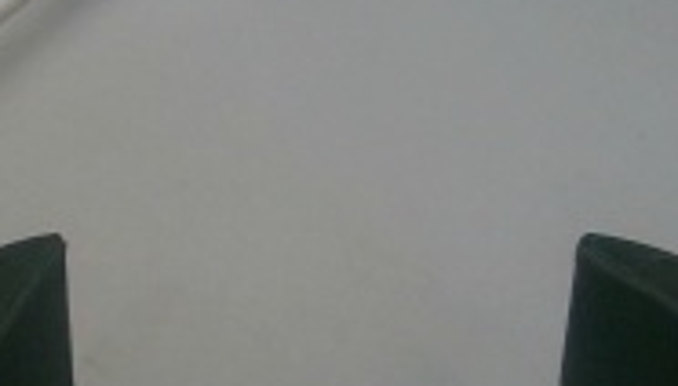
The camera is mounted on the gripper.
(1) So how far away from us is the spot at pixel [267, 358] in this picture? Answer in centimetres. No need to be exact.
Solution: approximately 19 cm
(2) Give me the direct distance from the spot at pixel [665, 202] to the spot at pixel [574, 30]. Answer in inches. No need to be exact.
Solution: approximately 4 in
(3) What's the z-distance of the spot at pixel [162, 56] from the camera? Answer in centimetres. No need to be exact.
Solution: approximately 28 cm
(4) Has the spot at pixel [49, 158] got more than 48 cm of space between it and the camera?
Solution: no
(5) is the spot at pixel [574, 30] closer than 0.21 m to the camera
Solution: no
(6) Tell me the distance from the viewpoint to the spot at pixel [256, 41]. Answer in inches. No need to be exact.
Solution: approximately 12 in
